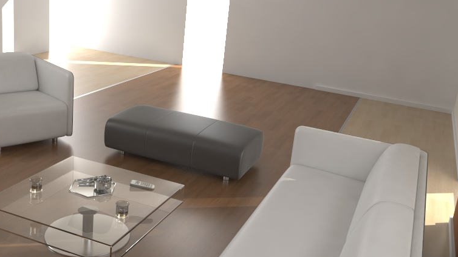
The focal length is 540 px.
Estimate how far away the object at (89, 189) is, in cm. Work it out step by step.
Edges: (70, 185), (113, 191)
Real size ≈ 27.4 cm
Size in the image = √((113 - 70)² + (191 - 185)²) = 43 px
Depth = focal length · real size / size in the image = 540 · 27.4 / 43 = 344.1 cm
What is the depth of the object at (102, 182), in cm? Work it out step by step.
Edges: (94, 182), (112, 182)
Real size ≈ 11.0 cm
Size in the image = 112 - 94 = 18 px
Depth = focal length · real size / size in the image = 540 · 11.0 / 18 = 330.0 cm
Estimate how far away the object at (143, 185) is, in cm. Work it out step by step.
Edges: (130, 182), (154, 187)
Real size ≈ 16.3 cm
Size in the image = √((154 - 130)² + (187 - 182)²) = 25 px
Depth = focal length · real size / size in the image = 540 · 16.3 / 25 = 352.1 cm
